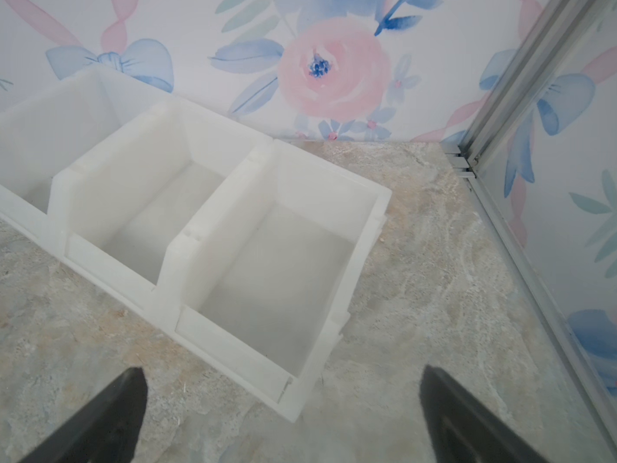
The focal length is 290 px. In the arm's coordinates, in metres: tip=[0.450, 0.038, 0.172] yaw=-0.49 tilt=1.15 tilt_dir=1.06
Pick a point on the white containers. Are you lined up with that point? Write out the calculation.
White containers: at (177, 268)
Going straight down, the gripper lands at: (269, 433)
Error right in the picture ≈ -0.072 m
Error up in the picture ≈ 0.085 m
Picture right, in the arm's axes = (cos(yaw), sin(yaw)) = (cos(-0.49), sin(-0.49)) = (0.882, -0.471)
Picture up, in the arm's axes = (-sin(yaw), cos(yaw)) = (0.471, 0.882)
Move = error right × picture right + error up × picture up = -0.072 × (0.882, -0.471) + 0.085 × (0.471, 0.882) = (-0.023, 0.109) m
Goal = tip + move = (0.450, 0.038) + (-0.023, 0.109) = (0.427, 0.147) m
Length of the move = √((-0.023)² + 0.109²) = 0.111 m
Lined up (within 0.02 m)? 0.111 ≥ 0.02, so no
